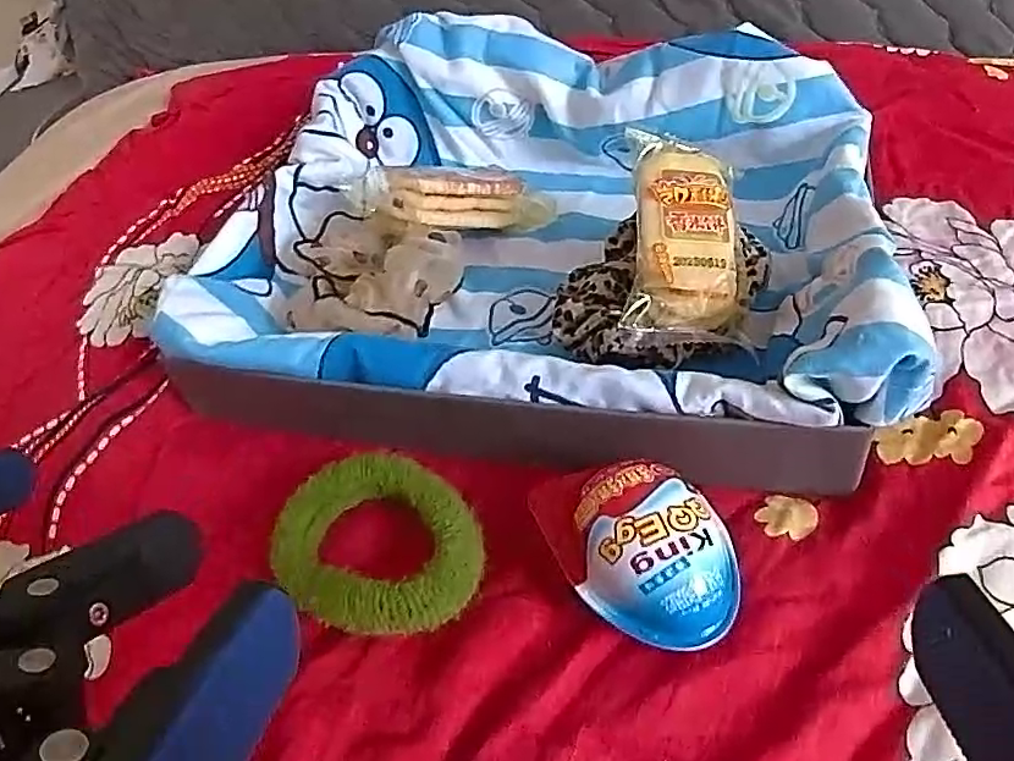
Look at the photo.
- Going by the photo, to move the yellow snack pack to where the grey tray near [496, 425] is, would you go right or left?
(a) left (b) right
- (a)
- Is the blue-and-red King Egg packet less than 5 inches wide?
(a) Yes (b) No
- (a)
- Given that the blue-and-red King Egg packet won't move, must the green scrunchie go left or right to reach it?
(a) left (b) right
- (b)
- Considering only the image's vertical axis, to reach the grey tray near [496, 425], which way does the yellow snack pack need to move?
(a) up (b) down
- (b)
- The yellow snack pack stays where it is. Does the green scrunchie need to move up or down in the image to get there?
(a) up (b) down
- (a)
